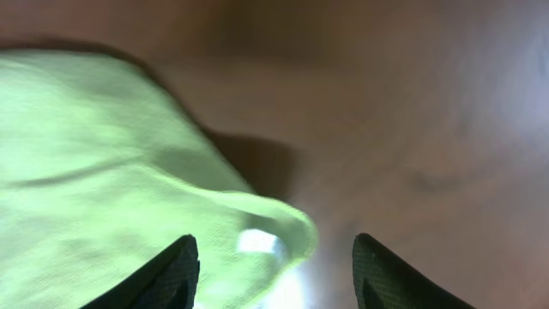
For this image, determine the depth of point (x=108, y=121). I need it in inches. roughly 7.4 inches
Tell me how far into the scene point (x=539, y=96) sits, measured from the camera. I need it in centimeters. roughly 22.0 centimeters
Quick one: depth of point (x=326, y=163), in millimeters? roughly 211 millimeters
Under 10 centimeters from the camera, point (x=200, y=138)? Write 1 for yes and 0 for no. 0
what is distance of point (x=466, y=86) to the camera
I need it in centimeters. roughly 21.3 centimeters
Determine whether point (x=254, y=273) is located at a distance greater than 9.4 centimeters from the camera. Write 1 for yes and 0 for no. 1
